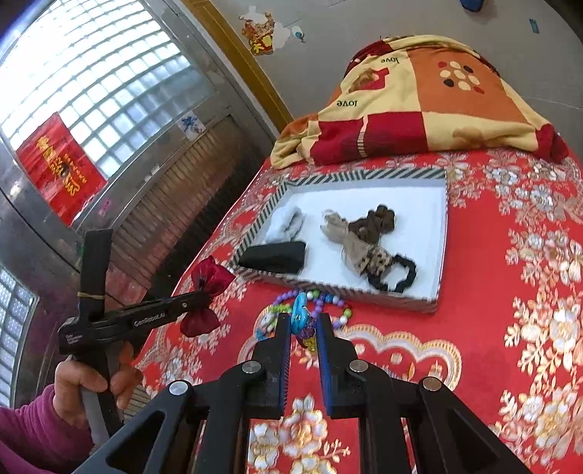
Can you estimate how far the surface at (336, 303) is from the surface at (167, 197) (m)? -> 0.568 m
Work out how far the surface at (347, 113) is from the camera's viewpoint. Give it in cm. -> 52.4 cm
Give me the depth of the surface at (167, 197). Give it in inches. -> 24.3 in
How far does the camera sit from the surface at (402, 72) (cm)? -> 47.1 cm
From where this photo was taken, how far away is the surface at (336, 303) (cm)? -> 28.6 cm
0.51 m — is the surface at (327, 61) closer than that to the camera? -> No
